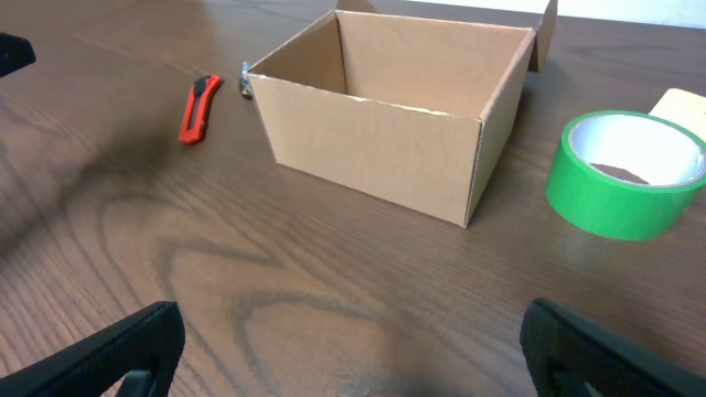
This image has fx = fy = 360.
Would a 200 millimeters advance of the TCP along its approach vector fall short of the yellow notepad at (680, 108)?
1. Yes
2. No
1.
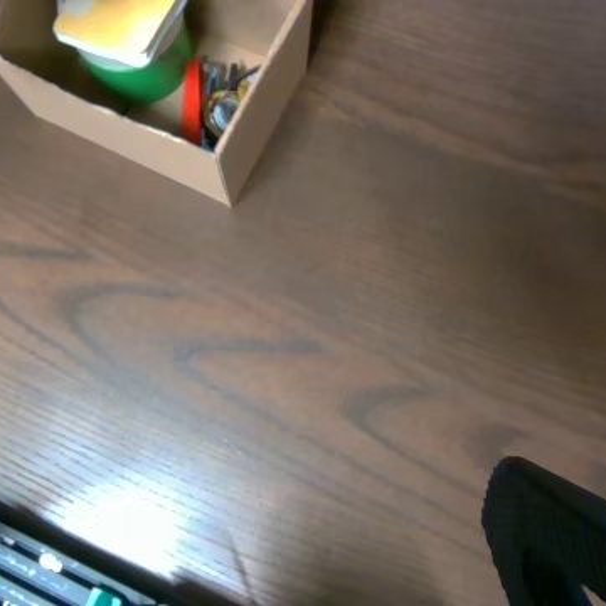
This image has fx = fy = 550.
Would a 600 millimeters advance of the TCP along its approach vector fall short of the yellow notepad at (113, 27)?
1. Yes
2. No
2.
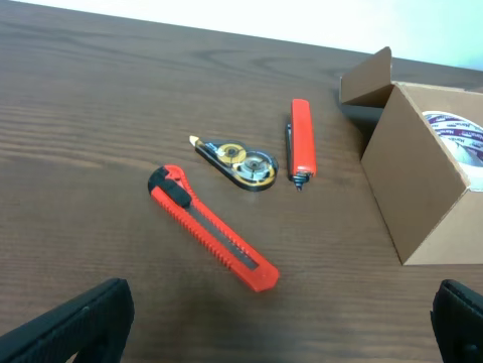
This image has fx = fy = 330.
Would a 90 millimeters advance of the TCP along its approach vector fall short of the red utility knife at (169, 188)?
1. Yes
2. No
1.
